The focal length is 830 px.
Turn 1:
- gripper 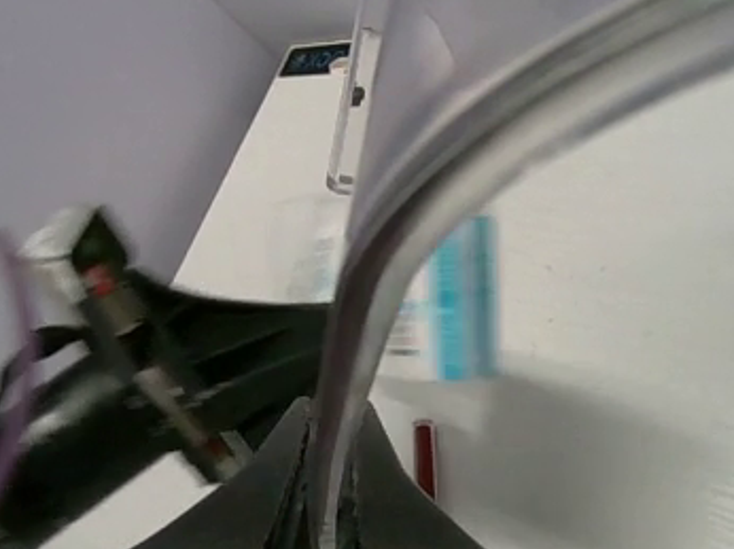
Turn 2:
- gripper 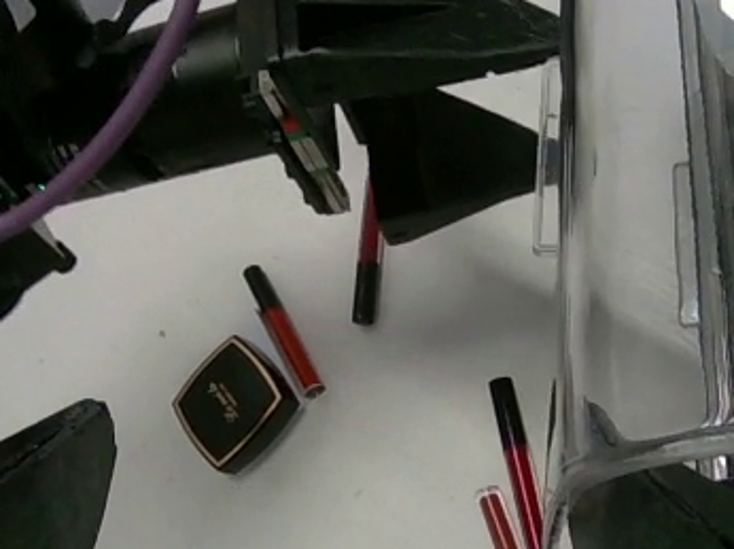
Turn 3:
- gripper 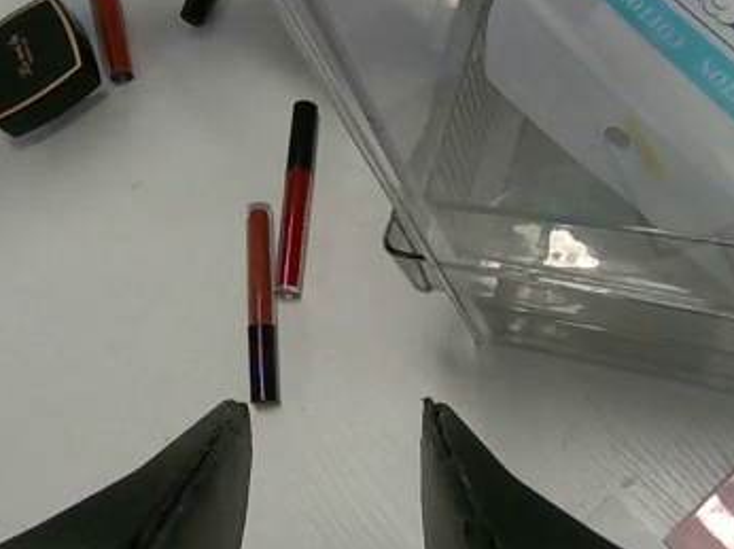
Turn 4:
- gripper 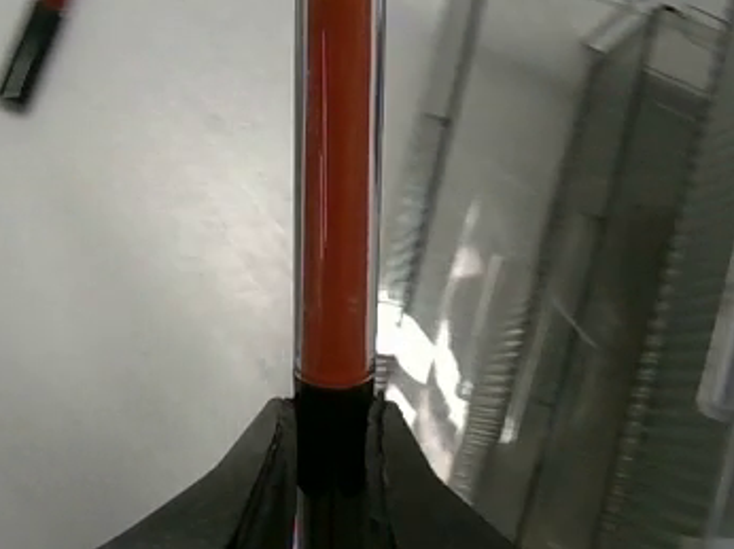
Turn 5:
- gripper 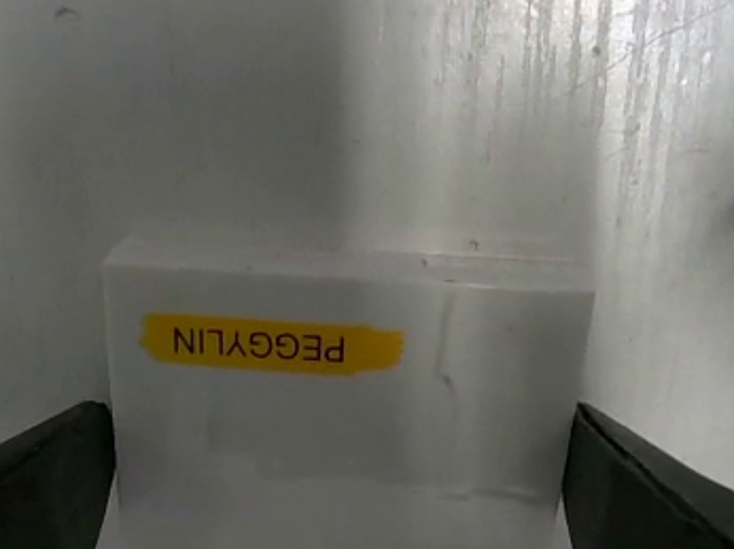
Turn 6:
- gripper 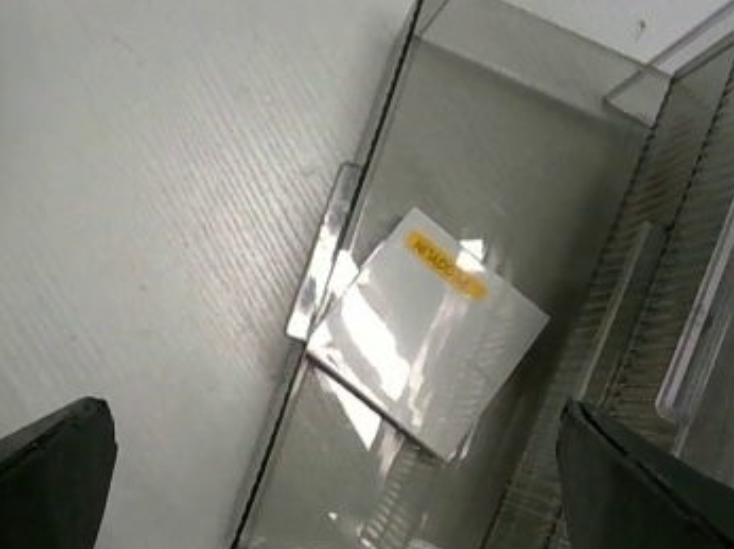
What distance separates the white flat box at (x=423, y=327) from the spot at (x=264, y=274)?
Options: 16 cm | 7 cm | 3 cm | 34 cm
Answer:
7 cm
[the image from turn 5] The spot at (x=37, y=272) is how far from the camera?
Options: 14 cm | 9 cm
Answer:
14 cm
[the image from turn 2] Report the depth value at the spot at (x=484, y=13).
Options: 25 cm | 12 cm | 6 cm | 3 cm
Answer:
25 cm
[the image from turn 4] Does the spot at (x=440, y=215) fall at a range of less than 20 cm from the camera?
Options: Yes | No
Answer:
No
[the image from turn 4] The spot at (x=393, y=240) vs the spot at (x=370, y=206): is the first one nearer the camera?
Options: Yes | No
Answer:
No
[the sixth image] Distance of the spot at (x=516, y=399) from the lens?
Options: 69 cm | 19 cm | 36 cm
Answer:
36 cm
